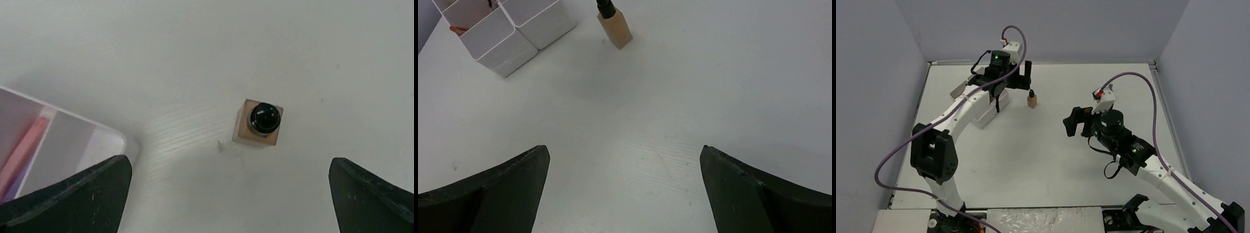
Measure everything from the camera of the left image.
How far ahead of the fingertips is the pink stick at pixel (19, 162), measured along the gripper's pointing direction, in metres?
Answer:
0.076m
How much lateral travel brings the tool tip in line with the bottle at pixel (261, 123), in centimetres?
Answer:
1.8cm to the right
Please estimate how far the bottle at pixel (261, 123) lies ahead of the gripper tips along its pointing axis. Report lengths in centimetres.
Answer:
7.5cm
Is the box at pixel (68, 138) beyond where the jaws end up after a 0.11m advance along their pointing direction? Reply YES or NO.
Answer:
NO
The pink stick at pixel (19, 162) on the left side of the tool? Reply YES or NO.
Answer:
YES
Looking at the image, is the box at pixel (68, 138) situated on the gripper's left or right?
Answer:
left
